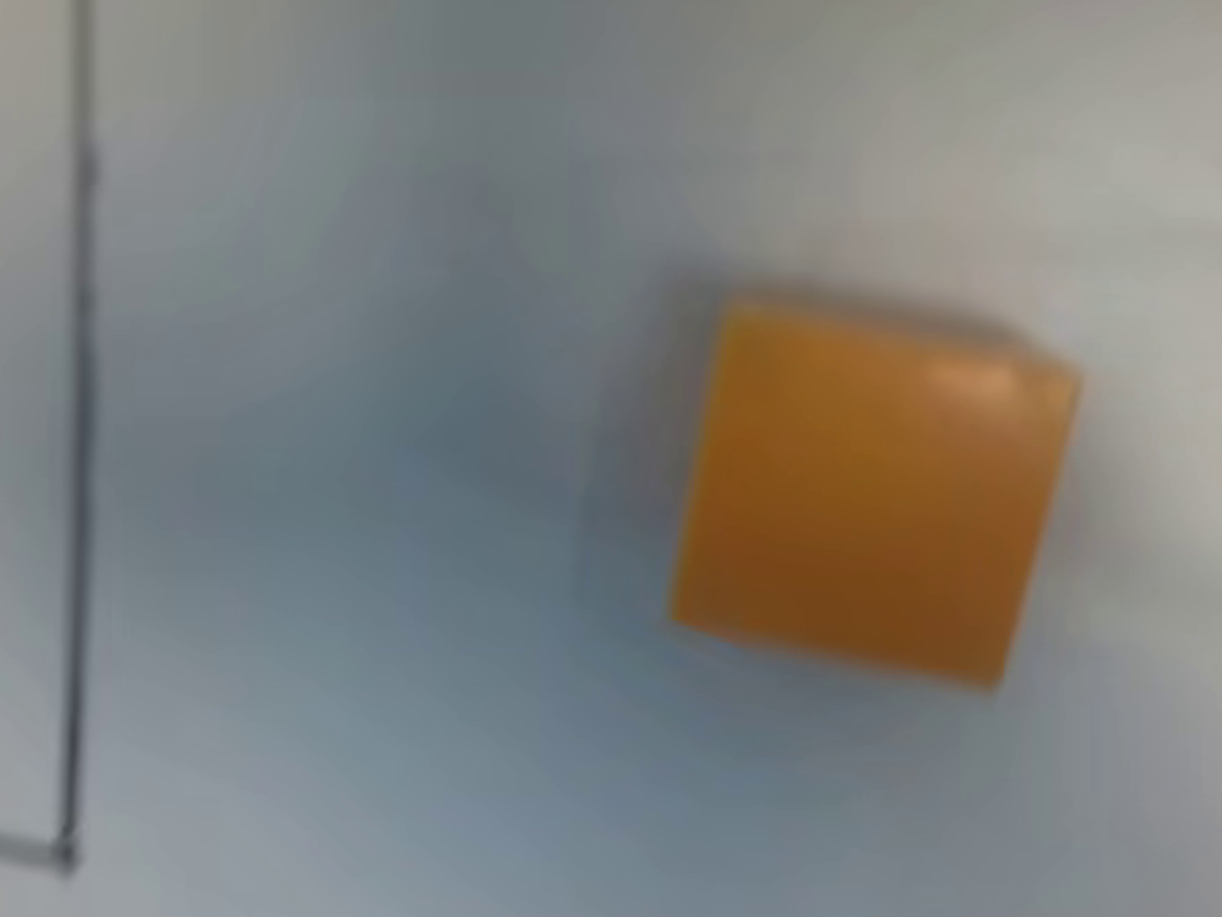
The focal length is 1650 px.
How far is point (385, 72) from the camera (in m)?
0.226
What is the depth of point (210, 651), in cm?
25.2
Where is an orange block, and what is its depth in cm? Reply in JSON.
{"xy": [880, 461], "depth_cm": 19.5}
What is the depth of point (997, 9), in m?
0.213
